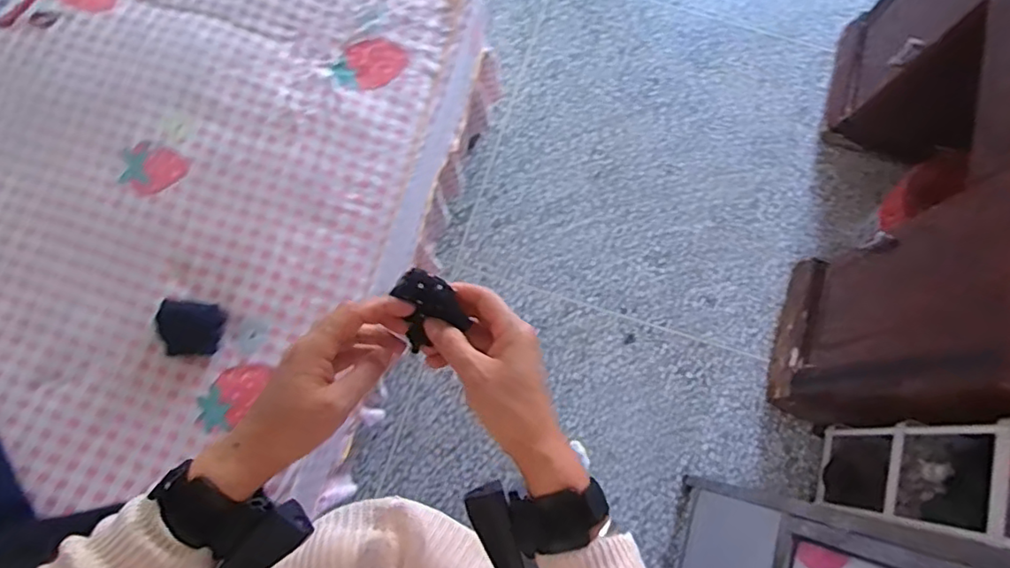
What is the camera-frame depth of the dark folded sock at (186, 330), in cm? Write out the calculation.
Opposite edges: (154, 320), (227, 320)
True span across the view ≈ 11.9 cm
Span in pixels = 227 − 154 = 73 px
Focal length ≈ 590 px
Depth = focal length × true span / span in pixels = 590 × 11.9 / 73 = 96.2 cm
